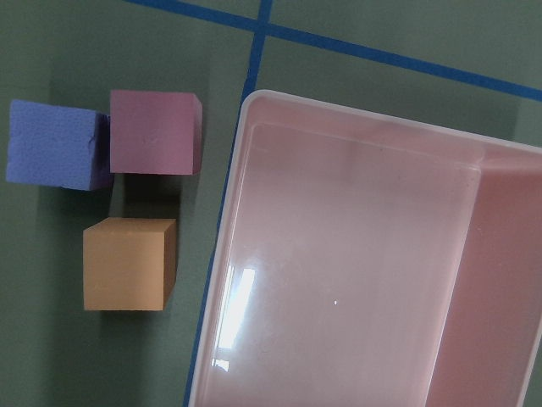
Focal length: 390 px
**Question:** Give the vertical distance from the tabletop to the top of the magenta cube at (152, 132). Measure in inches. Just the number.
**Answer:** 2.3

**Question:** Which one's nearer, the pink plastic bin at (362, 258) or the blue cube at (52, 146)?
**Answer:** blue cube

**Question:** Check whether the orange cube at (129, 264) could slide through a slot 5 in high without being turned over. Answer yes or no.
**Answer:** yes

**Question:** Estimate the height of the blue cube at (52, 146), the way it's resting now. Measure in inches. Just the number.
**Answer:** 2.4

